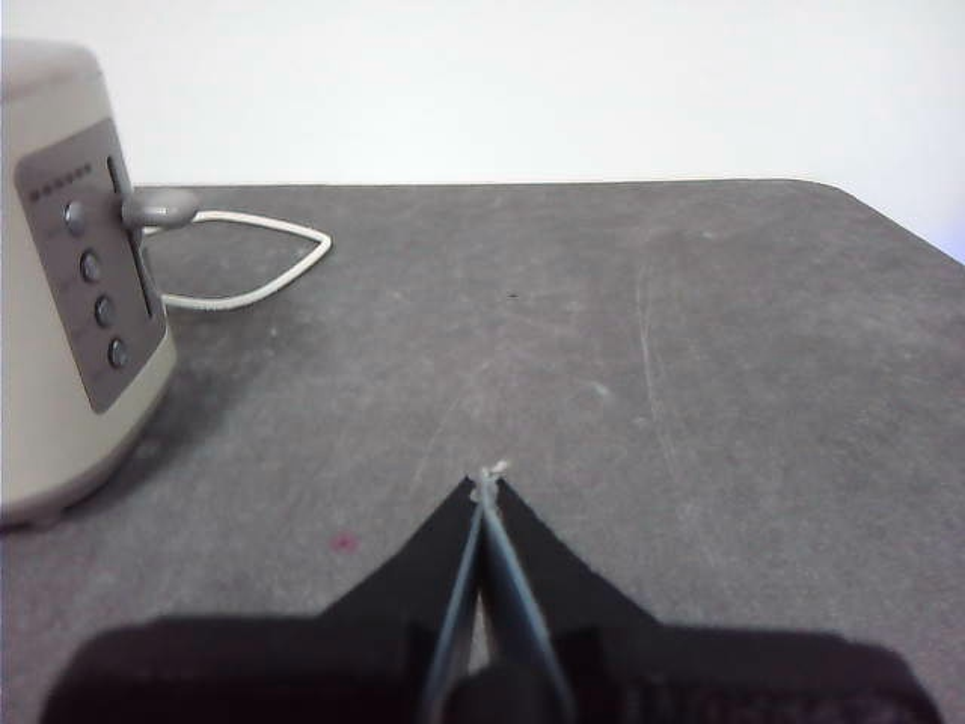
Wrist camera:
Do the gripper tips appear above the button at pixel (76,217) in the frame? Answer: No
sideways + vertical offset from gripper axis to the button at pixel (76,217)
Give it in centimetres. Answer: Left: 16.7 centimetres / up: 2.6 centimetres
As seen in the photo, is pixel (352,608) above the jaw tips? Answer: No
